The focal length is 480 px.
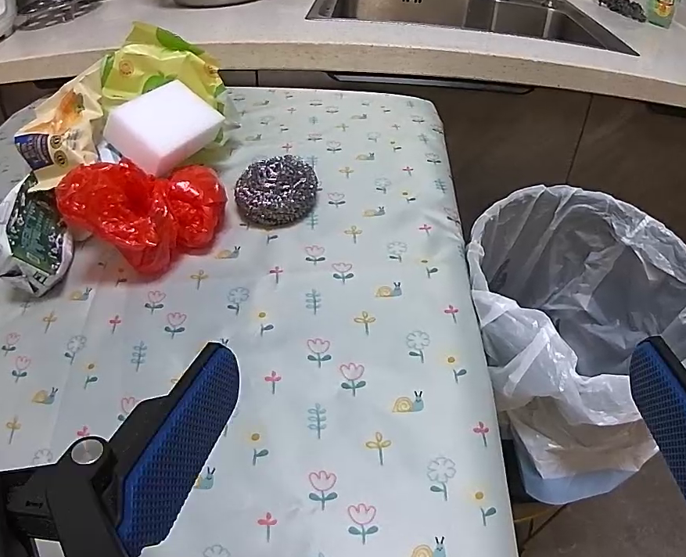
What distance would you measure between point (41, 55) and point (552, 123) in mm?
834

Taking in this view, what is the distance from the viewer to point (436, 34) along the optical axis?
63.6 cm

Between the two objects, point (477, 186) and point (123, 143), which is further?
point (477, 186)

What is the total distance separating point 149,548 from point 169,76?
42.4 centimetres

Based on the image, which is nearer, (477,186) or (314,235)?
(314,235)

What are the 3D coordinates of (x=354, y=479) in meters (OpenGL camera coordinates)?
(0.003, -0.115, -0.262)

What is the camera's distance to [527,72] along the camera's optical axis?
1.958 ft

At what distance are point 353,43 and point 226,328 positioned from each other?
0.437m

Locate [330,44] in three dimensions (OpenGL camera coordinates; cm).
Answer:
(-2.5, 30.6, -59.3)

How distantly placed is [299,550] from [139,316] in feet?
0.678

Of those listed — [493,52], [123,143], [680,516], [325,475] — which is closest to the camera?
[325,475]

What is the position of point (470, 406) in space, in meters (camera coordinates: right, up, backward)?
(0.078, -0.082, -0.293)

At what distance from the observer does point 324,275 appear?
377mm

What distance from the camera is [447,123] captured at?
2.228 ft

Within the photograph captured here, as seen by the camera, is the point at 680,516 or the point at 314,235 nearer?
the point at 314,235

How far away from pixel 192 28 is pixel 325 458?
2.118 feet

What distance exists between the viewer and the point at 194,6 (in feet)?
2.446

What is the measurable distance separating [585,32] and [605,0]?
0.879ft

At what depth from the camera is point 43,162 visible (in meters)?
0.349

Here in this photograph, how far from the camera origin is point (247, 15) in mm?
695

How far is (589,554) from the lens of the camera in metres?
0.808

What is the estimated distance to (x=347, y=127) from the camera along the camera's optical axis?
21.73 inches

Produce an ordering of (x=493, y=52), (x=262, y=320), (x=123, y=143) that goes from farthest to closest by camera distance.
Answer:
(x=493, y=52)
(x=123, y=143)
(x=262, y=320)
